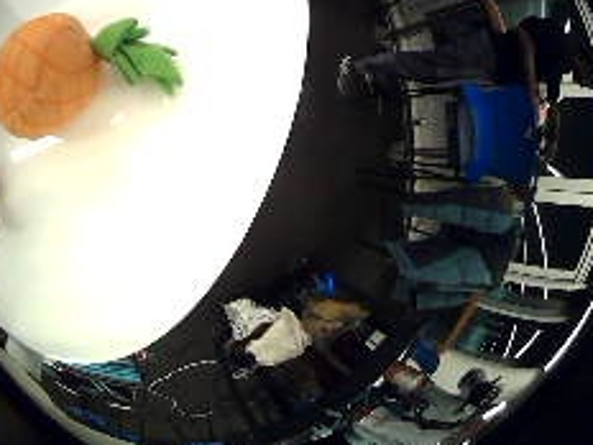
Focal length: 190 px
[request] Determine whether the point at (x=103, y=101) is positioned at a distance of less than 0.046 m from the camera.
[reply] No
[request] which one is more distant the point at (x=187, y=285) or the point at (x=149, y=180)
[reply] The point at (x=187, y=285)
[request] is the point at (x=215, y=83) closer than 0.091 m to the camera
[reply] No
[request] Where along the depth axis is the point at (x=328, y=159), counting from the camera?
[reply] Around 1.174 m
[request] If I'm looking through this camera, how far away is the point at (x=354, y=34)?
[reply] Around 0.969 m
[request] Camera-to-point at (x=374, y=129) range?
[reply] Around 1.374 m
